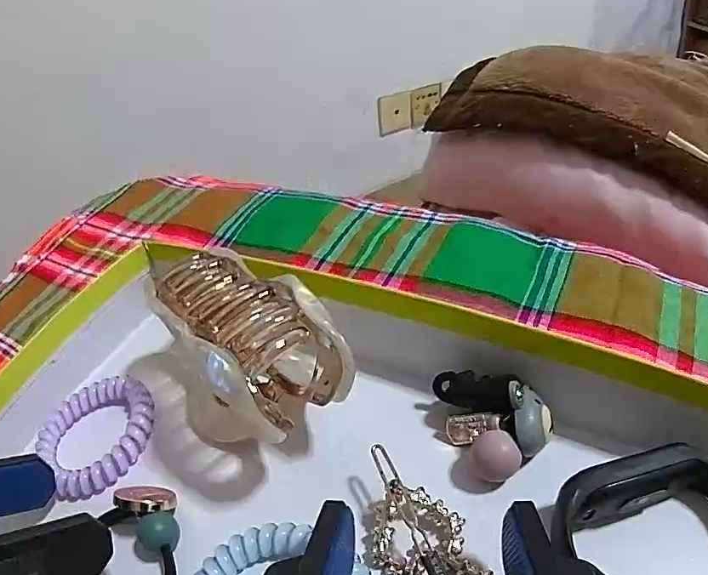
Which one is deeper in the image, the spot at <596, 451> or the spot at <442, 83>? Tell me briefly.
The spot at <442, 83> is more distant.
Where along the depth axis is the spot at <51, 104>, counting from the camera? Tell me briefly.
It's roughly 69.2 centimetres from the lens.
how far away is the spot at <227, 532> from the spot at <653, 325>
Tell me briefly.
Just about 17.2 centimetres.
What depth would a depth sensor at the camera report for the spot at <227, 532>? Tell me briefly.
Looks like 14.0 centimetres.
